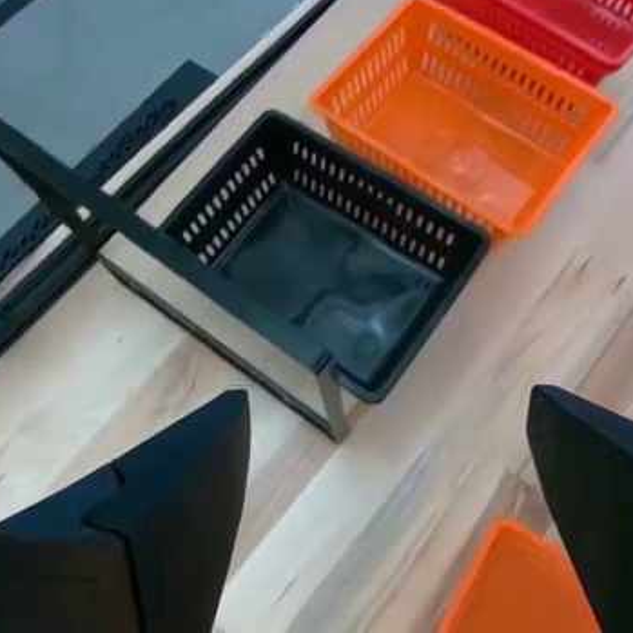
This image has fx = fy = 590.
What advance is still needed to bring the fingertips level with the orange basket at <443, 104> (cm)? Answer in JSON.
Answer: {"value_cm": 35.5}
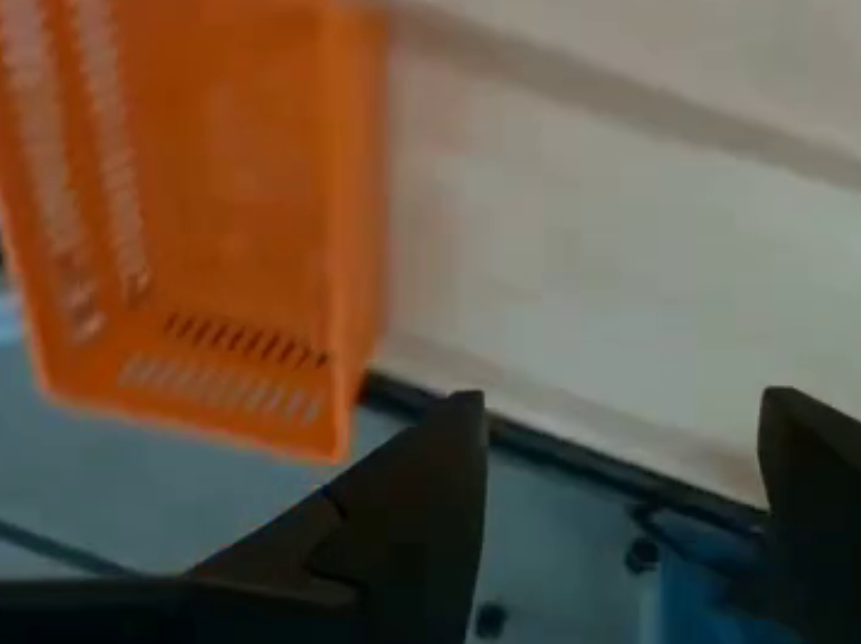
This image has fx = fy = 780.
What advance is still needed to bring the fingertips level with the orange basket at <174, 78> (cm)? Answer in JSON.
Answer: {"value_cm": 17.7}
